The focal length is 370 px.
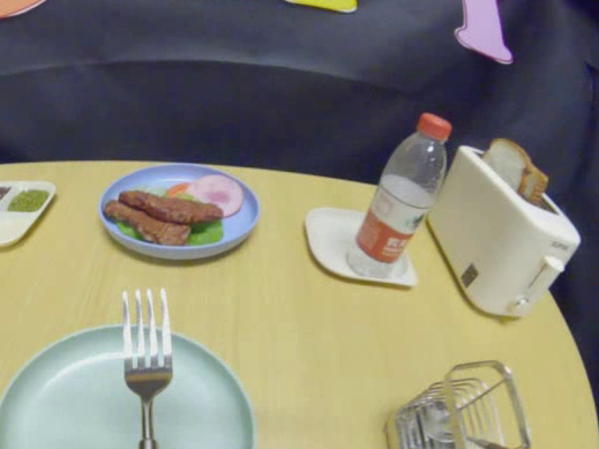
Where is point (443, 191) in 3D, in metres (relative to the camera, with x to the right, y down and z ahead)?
(0.237, -0.072, 0.564)

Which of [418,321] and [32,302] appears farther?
[418,321]

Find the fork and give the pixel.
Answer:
(148, 364)

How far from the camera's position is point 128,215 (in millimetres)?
418

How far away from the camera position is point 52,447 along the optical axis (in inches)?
7.17

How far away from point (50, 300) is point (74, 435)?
0.177 meters

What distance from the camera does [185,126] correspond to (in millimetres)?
673

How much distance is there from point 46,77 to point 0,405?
2.154 ft

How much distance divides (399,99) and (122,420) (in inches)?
30.12

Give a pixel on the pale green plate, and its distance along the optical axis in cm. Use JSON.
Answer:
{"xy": [55, 423], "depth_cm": 20.0}

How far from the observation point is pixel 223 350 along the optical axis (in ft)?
1.045

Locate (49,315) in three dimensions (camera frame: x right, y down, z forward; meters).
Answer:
(-0.244, 0.098, 0.296)

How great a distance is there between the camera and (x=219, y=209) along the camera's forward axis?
1.553 feet

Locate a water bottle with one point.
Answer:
(397, 197)

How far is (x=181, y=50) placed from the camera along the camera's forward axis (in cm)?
58.4

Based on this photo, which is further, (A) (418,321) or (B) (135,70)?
(B) (135,70)

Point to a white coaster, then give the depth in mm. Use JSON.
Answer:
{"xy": [332, 238], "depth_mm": 508}

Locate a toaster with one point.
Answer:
(500, 232)

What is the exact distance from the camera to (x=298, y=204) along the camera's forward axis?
1.879 ft

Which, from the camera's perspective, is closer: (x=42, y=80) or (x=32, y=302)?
(x=32, y=302)

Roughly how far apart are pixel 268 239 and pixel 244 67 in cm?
38.7

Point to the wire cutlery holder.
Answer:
[459,427]

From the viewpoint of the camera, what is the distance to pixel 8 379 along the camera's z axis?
221 mm
